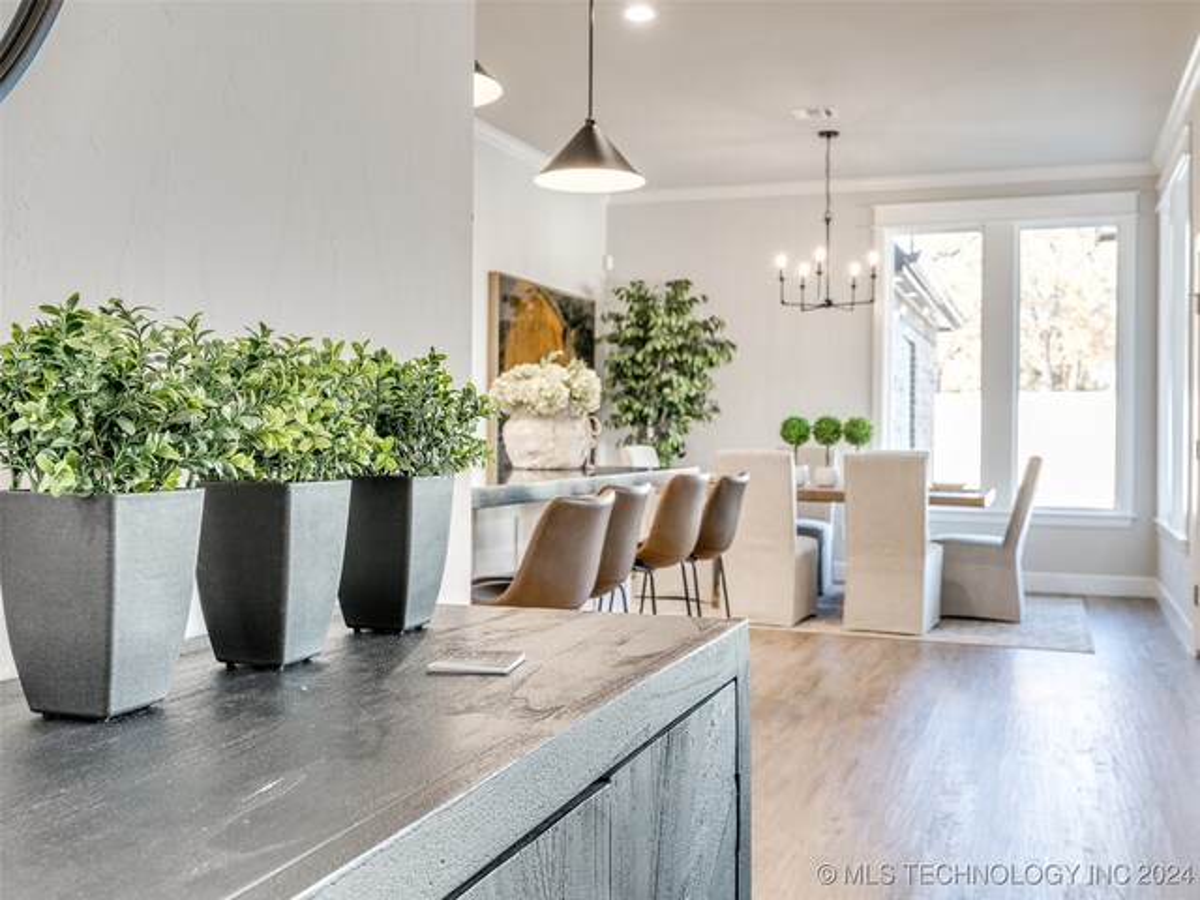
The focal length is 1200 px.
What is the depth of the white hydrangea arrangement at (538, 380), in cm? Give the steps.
Edges: (488, 388), (601, 388)
True size ≈ 37.9 cm
Apparent size = 601 − 488 = 113 px
Depth = focal length × true size ÷ apparent size = 1200 × 37.9 ÷ 113 = 402.5 cm
